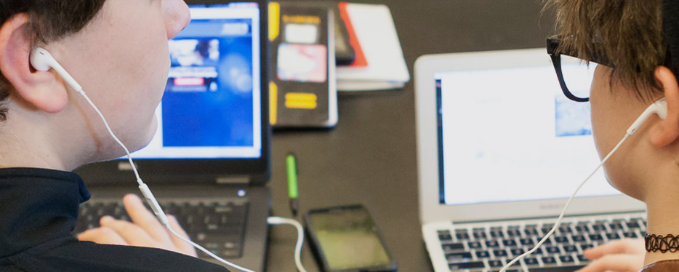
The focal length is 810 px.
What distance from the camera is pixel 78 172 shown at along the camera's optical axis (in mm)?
1253

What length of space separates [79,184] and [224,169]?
522mm

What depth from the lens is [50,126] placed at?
2.43 feet

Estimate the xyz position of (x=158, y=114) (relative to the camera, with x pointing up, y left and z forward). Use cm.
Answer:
(3, 28, 123)

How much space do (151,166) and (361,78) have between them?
466 millimetres

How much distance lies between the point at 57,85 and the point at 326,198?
2.03ft

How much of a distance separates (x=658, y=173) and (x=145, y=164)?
771 mm

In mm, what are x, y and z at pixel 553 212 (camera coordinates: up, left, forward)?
(-112, -316, 1184)

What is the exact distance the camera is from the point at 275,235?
1179 mm

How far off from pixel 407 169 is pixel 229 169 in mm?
297

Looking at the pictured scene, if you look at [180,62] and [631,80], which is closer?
[631,80]

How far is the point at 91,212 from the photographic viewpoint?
3.91 ft

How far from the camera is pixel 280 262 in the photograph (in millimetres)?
1120

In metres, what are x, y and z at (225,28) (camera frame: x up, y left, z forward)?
(0.16, 0.17, 1.22)

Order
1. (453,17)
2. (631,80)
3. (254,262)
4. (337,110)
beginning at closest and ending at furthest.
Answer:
(631,80) < (254,262) < (337,110) < (453,17)

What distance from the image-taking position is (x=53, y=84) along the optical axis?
28.0 inches

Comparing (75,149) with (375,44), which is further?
(375,44)

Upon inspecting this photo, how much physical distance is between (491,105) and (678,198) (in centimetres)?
41

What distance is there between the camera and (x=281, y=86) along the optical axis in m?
1.46

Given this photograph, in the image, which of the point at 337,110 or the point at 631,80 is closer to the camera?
the point at 631,80

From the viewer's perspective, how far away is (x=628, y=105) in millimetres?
793

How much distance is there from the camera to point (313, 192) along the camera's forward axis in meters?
1.29

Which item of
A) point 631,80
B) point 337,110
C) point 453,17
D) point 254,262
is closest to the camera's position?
point 631,80
